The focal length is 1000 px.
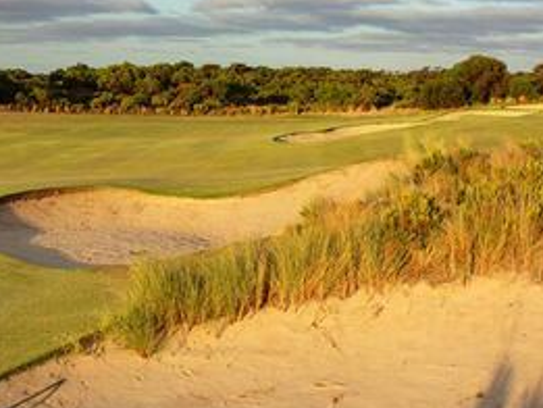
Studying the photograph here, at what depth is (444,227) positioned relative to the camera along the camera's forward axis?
383 inches

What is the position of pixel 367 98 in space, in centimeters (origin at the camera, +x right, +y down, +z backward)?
(587, -648, -6180)

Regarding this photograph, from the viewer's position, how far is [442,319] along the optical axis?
27.8ft

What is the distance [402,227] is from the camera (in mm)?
9996

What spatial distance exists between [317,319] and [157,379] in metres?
1.69

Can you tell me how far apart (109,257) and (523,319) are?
6792mm

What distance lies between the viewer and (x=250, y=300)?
8.95m

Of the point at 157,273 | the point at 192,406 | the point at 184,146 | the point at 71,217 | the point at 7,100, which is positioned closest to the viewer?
the point at 192,406

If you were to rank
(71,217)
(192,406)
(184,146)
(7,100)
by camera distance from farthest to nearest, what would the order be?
(7,100) → (184,146) → (71,217) → (192,406)

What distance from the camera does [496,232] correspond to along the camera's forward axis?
952 cm

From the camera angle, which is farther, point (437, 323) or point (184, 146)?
point (184, 146)

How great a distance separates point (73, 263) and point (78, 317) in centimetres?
452

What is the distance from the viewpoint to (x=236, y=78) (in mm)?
78432

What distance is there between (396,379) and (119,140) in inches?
774

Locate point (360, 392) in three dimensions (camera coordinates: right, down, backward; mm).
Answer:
(656, 1387, -7429)

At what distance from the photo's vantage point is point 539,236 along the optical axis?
9560mm

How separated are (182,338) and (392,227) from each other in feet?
8.62

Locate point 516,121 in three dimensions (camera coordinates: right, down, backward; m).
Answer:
(5.74, -1.93, -23.60)

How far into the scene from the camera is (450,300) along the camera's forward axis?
8722mm

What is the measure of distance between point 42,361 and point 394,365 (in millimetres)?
2694

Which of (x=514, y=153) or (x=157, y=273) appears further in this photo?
(x=514, y=153)

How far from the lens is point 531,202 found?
1003 centimetres

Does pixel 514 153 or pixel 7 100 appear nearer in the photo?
pixel 514 153
